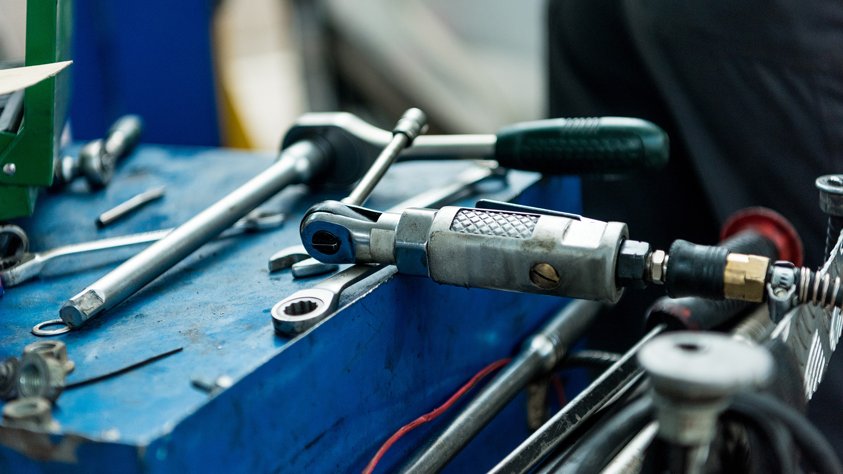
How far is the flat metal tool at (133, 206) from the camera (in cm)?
75.5
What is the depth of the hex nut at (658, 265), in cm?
42.2
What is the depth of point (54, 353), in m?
0.414
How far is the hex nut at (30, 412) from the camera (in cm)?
35.6
